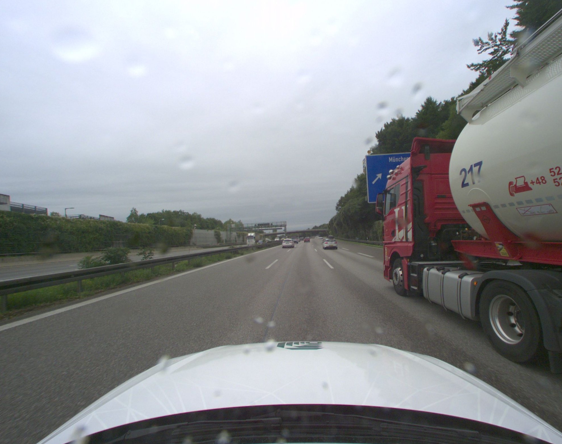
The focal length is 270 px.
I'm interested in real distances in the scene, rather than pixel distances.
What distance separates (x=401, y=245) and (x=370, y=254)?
17.5 meters

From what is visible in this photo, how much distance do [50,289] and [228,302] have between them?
509 cm

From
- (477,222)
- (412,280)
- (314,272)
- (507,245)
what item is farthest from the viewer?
(314,272)

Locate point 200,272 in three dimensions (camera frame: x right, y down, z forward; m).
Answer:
(-3.67, 2.33, 12.72)

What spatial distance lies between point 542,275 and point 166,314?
669 cm

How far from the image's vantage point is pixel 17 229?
91.5ft

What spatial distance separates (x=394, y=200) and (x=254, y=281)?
18.3 feet

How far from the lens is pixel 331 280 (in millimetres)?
9805

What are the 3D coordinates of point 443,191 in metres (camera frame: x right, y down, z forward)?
(3.40, -0.62, 5.57)

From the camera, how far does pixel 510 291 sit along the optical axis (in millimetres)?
3191

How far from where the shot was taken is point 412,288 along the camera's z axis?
6072 mm

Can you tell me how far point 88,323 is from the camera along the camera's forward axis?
522cm

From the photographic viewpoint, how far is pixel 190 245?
66.1 m

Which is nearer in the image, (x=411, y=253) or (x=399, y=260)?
(x=411, y=253)

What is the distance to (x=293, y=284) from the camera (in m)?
9.08

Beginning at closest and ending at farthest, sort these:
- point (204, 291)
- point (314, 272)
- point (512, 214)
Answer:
point (512, 214), point (204, 291), point (314, 272)

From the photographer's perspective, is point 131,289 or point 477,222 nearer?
point 477,222

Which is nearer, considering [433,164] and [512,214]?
[512,214]

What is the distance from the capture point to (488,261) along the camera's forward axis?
5766mm

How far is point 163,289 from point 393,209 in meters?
7.20

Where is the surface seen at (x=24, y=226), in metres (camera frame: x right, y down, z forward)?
(-24.82, 0.53, 28.13)

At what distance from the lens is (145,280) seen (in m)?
10.8

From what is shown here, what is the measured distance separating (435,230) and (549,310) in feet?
9.63
